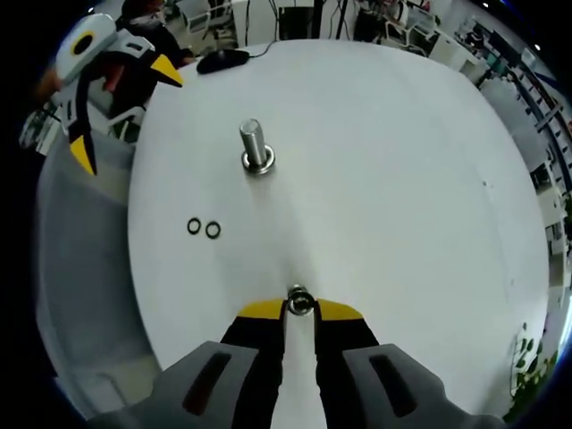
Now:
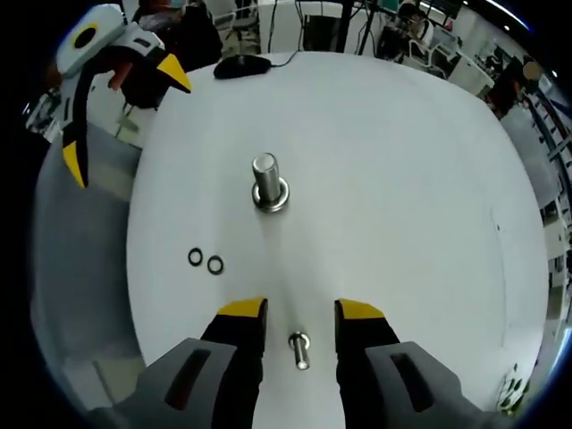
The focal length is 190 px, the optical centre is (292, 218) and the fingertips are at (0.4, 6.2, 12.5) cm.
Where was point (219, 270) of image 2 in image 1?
[216, 234]
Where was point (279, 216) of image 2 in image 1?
[267, 179]
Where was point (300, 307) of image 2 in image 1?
[295, 263]
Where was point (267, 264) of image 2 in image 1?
[260, 225]
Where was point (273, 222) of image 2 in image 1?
[262, 184]
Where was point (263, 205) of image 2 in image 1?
[252, 169]
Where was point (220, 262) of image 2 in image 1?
[217, 226]
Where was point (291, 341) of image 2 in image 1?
[291, 302]
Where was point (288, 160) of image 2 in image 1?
[272, 132]
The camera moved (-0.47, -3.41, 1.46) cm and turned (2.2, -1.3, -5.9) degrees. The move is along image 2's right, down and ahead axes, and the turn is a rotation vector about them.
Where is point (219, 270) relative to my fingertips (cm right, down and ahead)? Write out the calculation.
Same point in image 1: (216, 234)
Lens distortion: too large to triangulate
Estimated depth ≈ 17.0 cm
Right of the camera ≈ -7.1 cm
Down from the camera ≈ 5.0 cm
Offset = (right, down, depth) − fingertips = (-7.1, 5.0, 17.0) − (0.4, 6.2, 12.5) = (-7.5, -1.2, 4.5) cm
Would closing now pinch that exact spot? no
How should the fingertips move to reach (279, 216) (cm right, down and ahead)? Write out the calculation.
Same point in image 1: (267, 179)
Lens distortion: small
Corrected for the turn = (267, 179) rotated by (-2.2, 1.3, 5.9) degrees = (275, 185)
Shift in y = 185 − 216 = -31 px
Pixels from centre = 185 − 218 = -33 px
Depth = (focal length × move down − pixels from centre × move ahead) / shift = (190 × (-3.41) − (-33) × 1.46) / (-31) = (-647.9 − (-48.18)) / (-31) = -599.72 / (-31) = 19.3 cm
Right of the camera = (x − centre x) × depth / focal length = (279 − 292) × 19.3 / 190 = -1.3 cm
Down from the camera = (y − centre y) × depth / focal length = (216 − 218) × 19.3 / 190 = -0.2 cm
Offset = (right, down, depth) − fingertips = (-1.3, -0.2, 19.3) − (0.4, 6.2, 12.5) = (-1.7, -6.4, 6.8) cm
Would closing now pinch that exact spot? no
